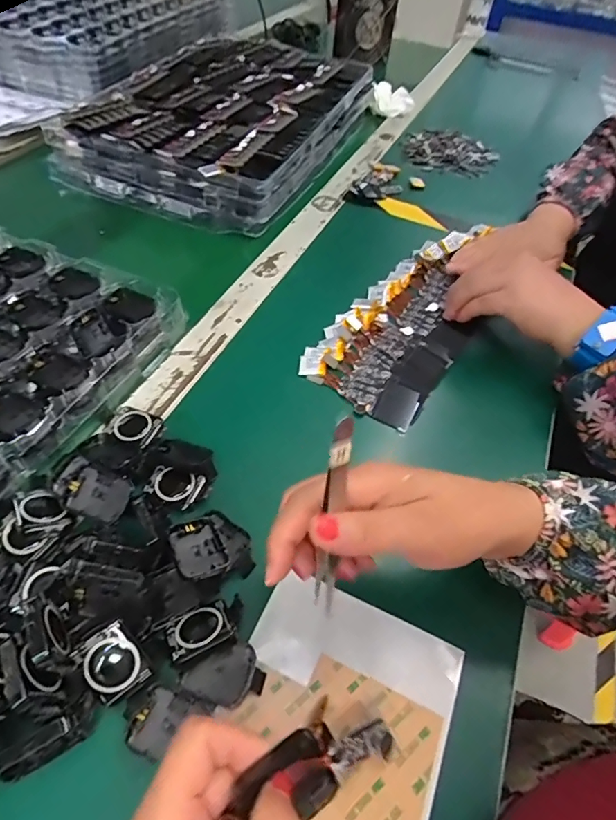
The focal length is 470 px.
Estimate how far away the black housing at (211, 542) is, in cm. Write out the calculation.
Edges: (169, 546), (251, 546)
Actual span ≈ 5.4 cm
Apparent span = 251 − 169 = 82 px
Depth = focal length × actual span / apparent span = 470 × 5.4 / 82 = 31.0 cm
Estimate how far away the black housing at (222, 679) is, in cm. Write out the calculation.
Edges: (180, 690), (255, 653)
Actual span ≈ 4.8 cm
Apparent span = √((255 − 180)² + (690 − 653)²) = 84 px
Depth = focal length × actual span / apparent span = 470 × 4.8 / 84 = 26.9 cm
